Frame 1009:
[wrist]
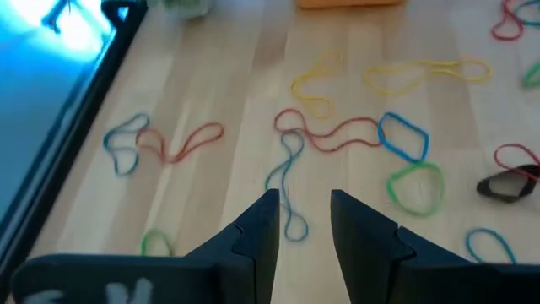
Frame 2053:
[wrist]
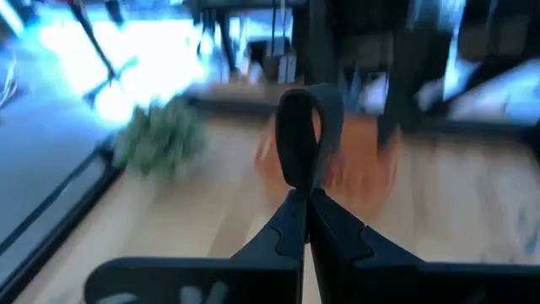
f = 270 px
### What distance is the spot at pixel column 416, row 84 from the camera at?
176 mm

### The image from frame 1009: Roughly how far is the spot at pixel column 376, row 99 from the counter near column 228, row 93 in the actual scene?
203 mm

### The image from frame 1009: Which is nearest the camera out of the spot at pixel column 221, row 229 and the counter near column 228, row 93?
the spot at pixel column 221, row 229

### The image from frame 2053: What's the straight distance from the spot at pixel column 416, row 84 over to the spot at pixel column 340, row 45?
60 mm

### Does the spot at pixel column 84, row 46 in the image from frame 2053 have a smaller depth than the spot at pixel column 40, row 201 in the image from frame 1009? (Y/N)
N

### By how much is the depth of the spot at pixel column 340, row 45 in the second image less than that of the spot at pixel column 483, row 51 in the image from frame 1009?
151 mm

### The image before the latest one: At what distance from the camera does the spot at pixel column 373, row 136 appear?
323 mm

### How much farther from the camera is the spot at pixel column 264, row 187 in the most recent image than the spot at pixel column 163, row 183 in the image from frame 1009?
122 mm

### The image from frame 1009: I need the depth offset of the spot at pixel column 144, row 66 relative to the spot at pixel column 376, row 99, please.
111 mm

